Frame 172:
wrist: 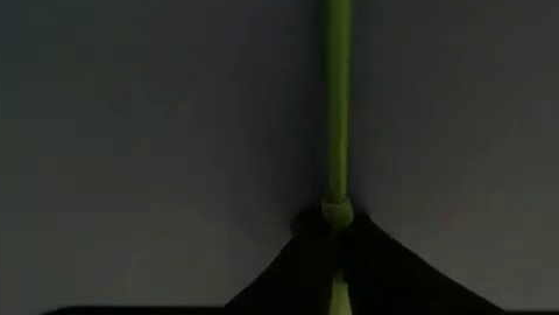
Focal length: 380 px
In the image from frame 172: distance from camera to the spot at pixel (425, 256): 105 millimetres
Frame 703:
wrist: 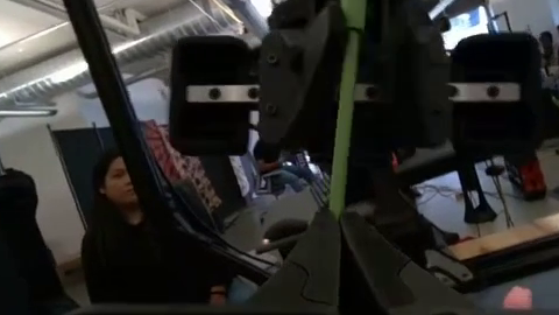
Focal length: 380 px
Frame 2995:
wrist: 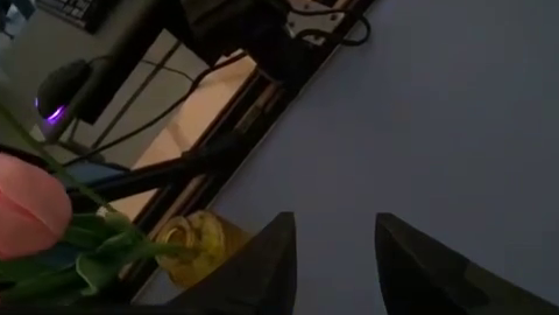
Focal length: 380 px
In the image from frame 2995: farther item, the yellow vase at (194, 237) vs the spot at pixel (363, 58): the spot at pixel (363, 58)
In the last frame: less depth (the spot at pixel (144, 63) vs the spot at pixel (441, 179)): the spot at pixel (441, 179)
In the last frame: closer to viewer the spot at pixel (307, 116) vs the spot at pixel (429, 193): the spot at pixel (429, 193)
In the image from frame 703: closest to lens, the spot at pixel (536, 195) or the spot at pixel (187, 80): the spot at pixel (187, 80)
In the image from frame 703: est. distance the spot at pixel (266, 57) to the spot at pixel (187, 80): 49 millimetres
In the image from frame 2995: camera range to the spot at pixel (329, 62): 458 millimetres
